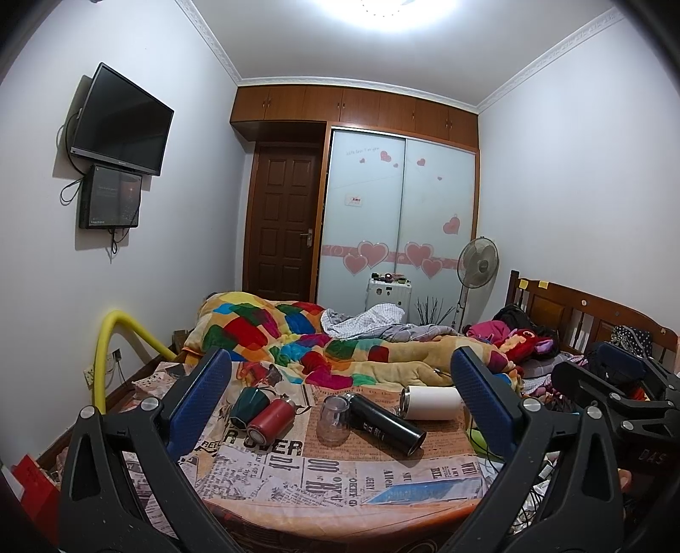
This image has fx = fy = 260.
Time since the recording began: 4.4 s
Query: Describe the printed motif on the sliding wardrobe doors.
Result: Pink hearts
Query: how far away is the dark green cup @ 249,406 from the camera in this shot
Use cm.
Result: 47.5
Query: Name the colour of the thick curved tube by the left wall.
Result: Yellow
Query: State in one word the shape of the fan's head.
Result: Round
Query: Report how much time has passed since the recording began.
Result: 4.4 s
